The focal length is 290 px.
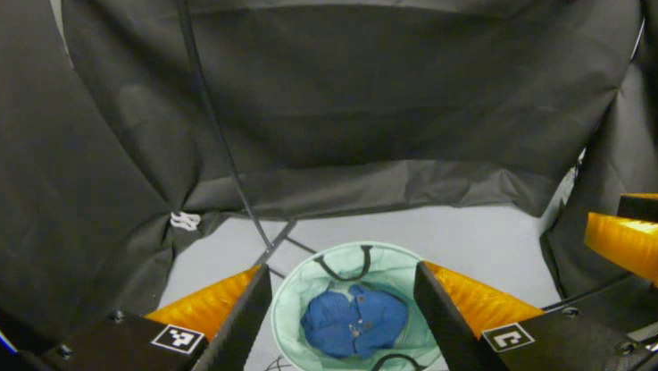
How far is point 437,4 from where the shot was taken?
434 mm

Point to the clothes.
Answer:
[342, 324]

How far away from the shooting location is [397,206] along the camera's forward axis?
3.676 feet

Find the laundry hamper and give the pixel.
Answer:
[288, 307]

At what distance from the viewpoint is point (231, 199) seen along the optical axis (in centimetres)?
108.8

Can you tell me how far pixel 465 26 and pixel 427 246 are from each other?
35.39 inches

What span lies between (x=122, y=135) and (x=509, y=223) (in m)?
1.484

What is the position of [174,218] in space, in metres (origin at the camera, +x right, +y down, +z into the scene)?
(-0.636, 0.174, 1.055)

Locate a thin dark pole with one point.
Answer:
(204, 88)

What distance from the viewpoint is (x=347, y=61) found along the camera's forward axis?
555mm

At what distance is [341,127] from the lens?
727 millimetres

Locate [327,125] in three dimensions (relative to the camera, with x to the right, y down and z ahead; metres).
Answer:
(-0.005, -0.174, 0.718)

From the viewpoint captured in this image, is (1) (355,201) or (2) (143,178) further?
(1) (355,201)

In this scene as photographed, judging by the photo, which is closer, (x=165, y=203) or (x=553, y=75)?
(x=553, y=75)

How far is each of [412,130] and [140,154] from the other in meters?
0.843

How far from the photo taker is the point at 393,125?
2.402 feet

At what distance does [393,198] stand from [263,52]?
2.558 ft

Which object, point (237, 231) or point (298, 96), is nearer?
point (298, 96)

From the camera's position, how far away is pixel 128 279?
3.102ft

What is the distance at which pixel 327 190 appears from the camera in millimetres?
1024
